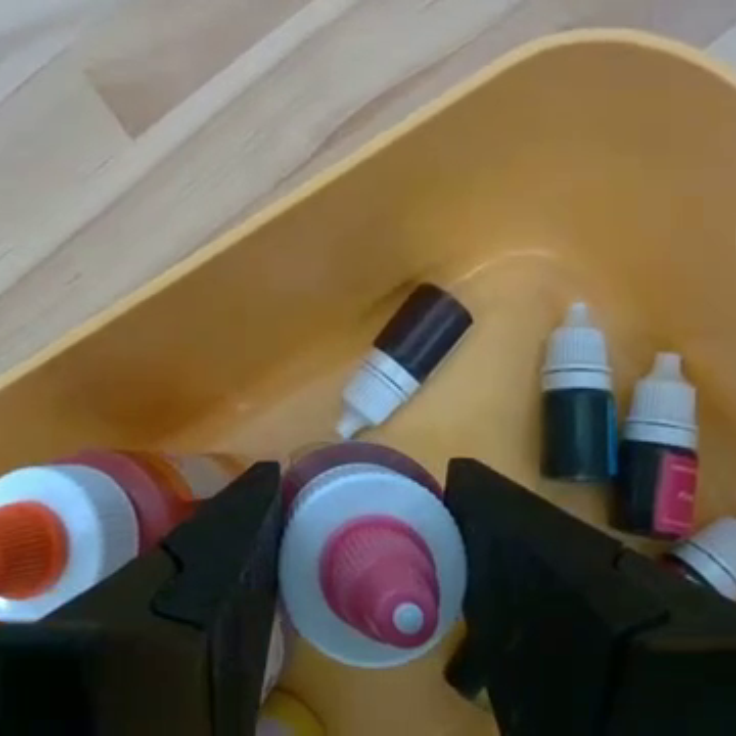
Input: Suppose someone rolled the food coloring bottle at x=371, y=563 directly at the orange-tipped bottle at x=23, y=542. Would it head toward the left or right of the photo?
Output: left
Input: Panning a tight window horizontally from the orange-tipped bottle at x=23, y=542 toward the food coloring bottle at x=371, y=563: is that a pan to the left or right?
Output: right
